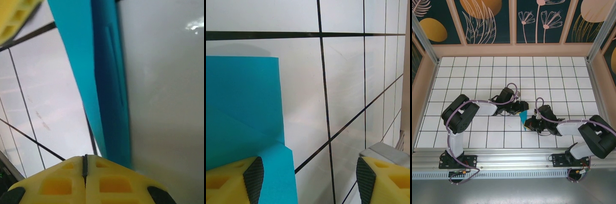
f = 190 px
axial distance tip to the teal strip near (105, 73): 1 centimeter
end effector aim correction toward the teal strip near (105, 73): 1 centimeter to the right, 4 centimeters up
